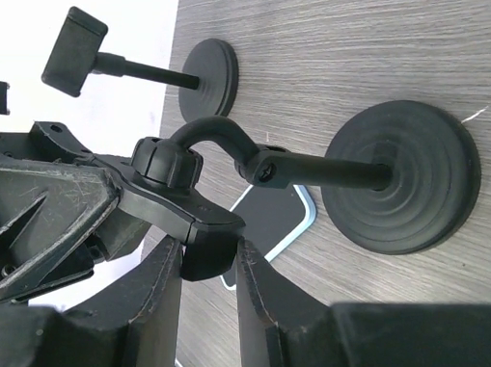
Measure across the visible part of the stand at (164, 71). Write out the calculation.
True size ≈ 19.3 cm
Opposite edges: (54, 47), (237, 88)
Apparent size = sqrt((237 - 54)^2 + (88 - 47)^2) = 188 px
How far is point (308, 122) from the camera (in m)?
0.35
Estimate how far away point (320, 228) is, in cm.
33.7
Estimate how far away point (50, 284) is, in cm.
18.5
